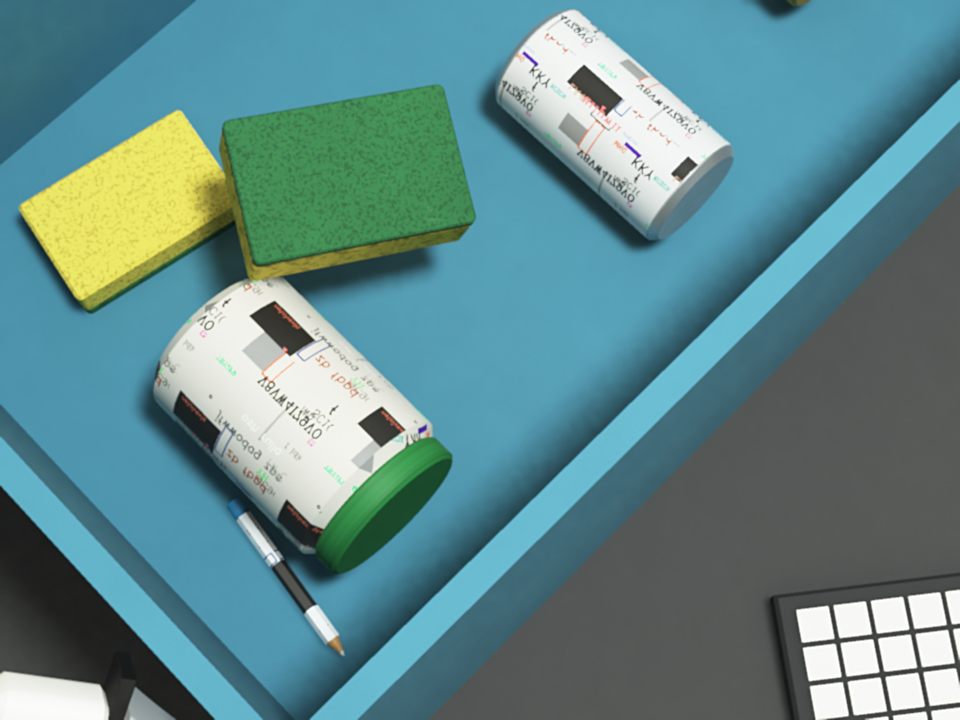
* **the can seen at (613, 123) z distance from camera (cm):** 80.7
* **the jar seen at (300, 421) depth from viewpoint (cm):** 73.4
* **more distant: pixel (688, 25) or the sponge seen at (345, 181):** pixel (688, 25)
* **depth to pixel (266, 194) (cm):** 73.8
